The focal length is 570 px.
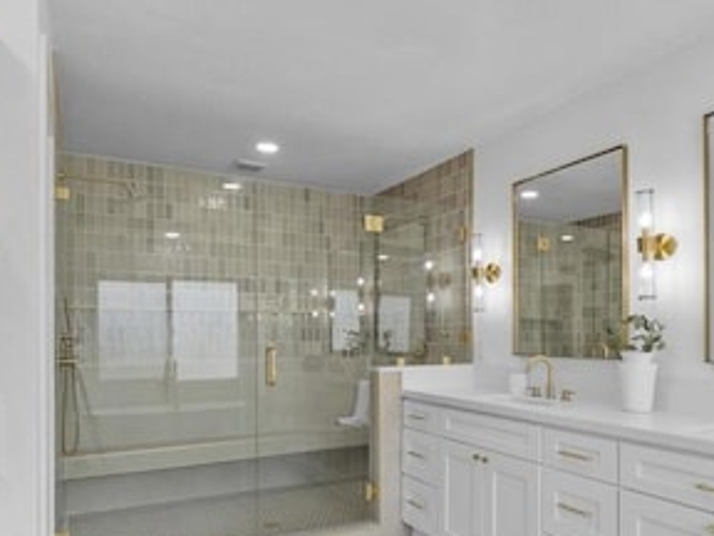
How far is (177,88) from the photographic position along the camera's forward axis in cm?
309

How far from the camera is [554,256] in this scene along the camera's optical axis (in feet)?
10.2

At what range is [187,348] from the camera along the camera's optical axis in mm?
3216

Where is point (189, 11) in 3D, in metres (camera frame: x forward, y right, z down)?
(2.39, -0.62, -0.96)

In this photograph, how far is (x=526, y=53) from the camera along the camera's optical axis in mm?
2603

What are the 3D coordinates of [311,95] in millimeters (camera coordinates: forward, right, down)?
(3145, -213, -877)

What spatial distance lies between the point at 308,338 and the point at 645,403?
78.2 inches

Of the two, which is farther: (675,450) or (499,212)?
(499,212)

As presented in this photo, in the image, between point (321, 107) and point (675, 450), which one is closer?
point (675, 450)

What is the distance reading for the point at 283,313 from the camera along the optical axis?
349cm

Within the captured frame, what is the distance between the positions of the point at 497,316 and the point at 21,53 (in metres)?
2.69

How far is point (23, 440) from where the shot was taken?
154cm

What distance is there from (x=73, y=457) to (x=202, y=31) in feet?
6.93

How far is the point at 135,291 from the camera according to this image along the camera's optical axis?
3192 millimetres

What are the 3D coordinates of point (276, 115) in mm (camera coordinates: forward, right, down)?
(3428, -430, -842)

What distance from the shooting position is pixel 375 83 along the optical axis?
2.97m

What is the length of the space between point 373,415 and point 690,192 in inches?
81.2

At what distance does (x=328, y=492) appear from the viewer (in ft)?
11.1

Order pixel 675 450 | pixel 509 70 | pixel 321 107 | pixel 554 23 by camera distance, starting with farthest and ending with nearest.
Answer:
1. pixel 321 107
2. pixel 509 70
3. pixel 554 23
4. pixel 675 450

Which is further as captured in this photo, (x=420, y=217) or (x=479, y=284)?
(x=420, y=217)

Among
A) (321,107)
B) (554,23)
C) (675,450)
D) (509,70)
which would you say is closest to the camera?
(675,450)

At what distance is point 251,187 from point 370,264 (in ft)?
4.16

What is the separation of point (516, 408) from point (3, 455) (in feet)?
6.12
